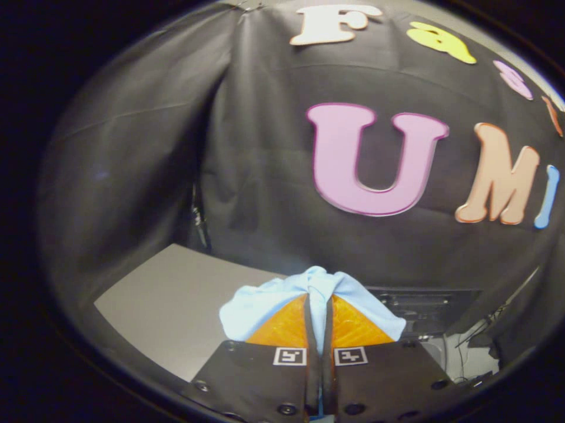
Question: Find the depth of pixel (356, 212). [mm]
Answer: around 451 mm

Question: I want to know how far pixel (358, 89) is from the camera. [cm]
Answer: around 34 cm

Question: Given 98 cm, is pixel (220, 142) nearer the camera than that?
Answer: yes

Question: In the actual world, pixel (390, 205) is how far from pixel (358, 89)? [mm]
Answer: around 337 mm

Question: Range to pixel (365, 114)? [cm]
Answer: around 36 cm

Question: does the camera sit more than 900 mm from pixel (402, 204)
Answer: no

